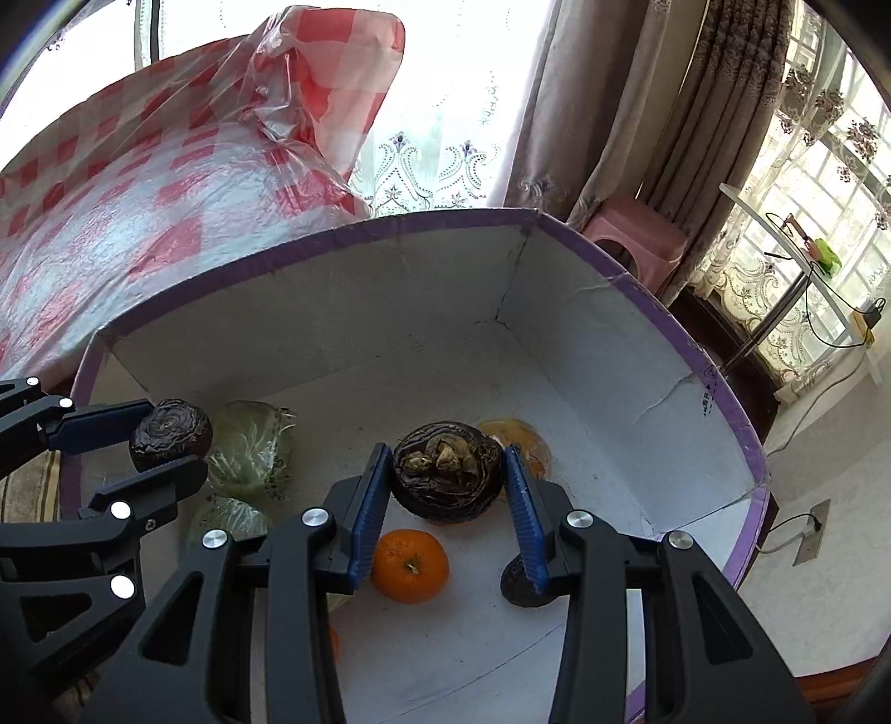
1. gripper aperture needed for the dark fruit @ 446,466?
3.5 cm
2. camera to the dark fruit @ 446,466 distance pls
10.3 cm
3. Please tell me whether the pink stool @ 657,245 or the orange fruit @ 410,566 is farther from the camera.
the pink stool
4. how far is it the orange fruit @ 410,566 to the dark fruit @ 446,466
8.4 cm
